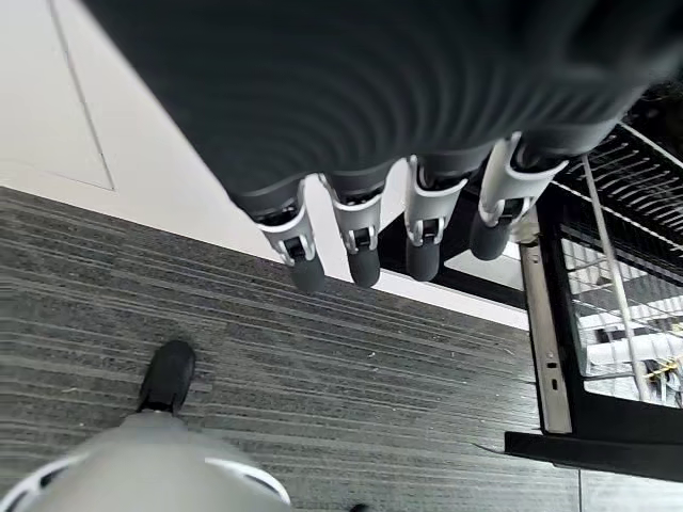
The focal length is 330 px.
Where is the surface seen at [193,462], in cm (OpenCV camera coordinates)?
(-9.8, 11.7, 21.1)

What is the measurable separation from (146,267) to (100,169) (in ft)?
0.529

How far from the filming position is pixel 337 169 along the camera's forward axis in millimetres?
88

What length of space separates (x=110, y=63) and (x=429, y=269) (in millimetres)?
453

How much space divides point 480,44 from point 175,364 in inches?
23.25

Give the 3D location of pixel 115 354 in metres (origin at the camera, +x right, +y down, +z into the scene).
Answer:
(-0.365, 0.124, 0.526)

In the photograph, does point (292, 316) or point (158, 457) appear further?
point (292, 316)

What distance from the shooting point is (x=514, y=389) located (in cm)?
96.6

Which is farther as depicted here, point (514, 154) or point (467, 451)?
point (467, 451)

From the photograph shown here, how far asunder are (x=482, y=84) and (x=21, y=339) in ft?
2.143

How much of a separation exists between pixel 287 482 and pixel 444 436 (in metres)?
0.395

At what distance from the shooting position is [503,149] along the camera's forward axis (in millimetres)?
114

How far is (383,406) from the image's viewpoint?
74.2 cm

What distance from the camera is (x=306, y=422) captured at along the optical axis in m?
0.655

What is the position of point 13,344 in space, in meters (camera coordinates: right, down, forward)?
(-0.475, 0.097, 0.471)

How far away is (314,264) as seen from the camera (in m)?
0.149

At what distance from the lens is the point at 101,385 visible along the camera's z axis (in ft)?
1.687

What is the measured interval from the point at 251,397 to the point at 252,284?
0.206m

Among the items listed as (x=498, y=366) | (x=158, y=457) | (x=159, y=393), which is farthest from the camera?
(x=498, y=366)

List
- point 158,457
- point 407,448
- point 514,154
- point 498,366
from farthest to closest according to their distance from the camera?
point 498,366 → point 407,448 → point 158,457 → point 514,154

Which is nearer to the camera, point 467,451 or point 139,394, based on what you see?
point 139,394

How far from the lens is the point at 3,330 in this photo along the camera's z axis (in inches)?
18.37

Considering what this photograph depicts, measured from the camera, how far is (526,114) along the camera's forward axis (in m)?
0.077
